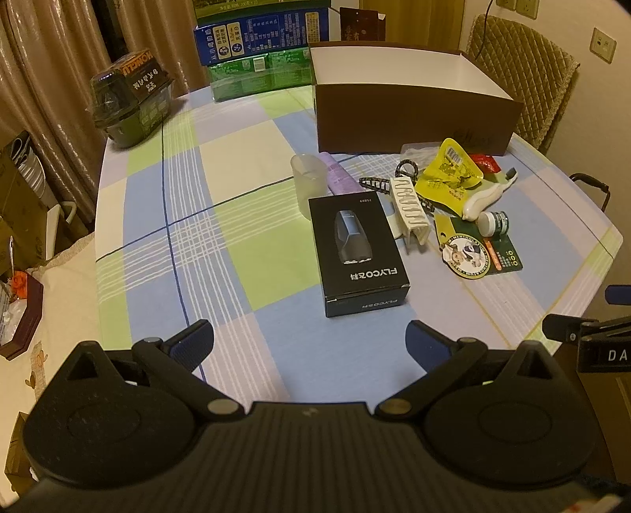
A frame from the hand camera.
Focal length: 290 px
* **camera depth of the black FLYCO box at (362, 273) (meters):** 0.267
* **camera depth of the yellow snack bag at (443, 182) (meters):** 0.366
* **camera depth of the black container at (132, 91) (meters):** 0.430
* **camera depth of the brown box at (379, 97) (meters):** 0.358
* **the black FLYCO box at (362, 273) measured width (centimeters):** 7.8
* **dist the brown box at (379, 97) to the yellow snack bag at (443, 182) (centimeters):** 14.7
